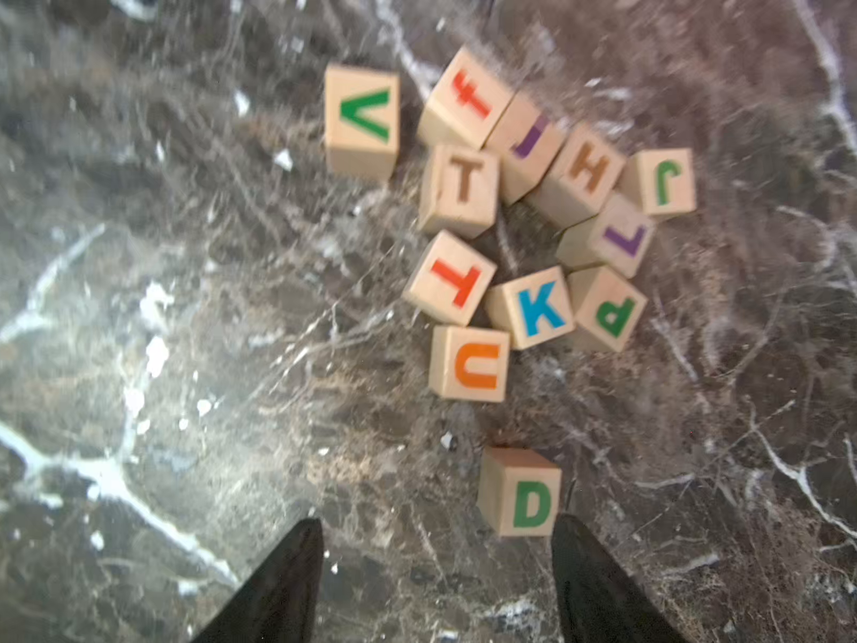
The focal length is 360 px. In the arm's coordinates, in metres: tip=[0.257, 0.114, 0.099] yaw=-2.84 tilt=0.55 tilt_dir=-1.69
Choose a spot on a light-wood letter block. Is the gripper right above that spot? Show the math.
Light-wood letter block: at (520, 478)
Going straight down, the gripper lands at: (391, 443)
Gap right in the picture ~ 0.056 m
Gap up in the picture ~ -0.010 m
Picture right, in the arm's axes = (cos(yaw), sin(yaw)) = (cos(-2.84), sin(-2.84)) = (-0.955, -0.297)
Picture up, in the arm's axes = (-sin(yaw), cos(yaw)) = (0.297, -0.955)
Move = gap right * picture right + gap up * picture up = 0.056 * (-0.955, -0.297) + (-0.010) * (0.297, -0.955) = (-0.056, -0.007) m
Goal = tip + move = (0.257, 0.114) + (-0.056, -0.007) = (0.201, 0.107) m
Distance to move = sqrt((-0.056)**2 + (-0.007)**2) = 0.056 m
Lined up (within 0.02 m)? 0.056 >= 0.02, so no
